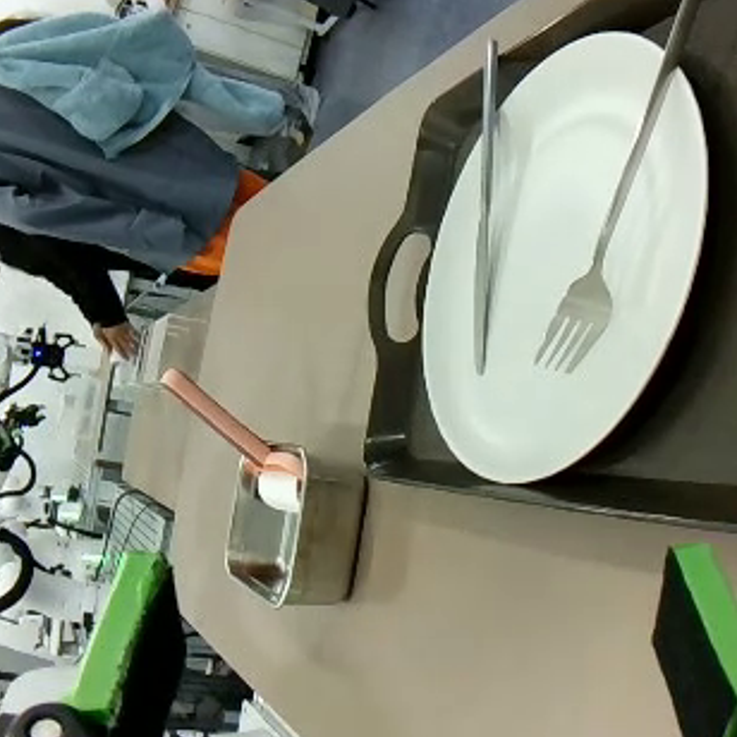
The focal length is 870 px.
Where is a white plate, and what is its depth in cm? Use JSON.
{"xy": [518, 419], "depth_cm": 47.0}
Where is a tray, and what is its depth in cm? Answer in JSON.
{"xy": [719, 448], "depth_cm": 35.9}
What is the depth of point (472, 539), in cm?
52.1
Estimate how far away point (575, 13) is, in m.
0.49
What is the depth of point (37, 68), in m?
1.65
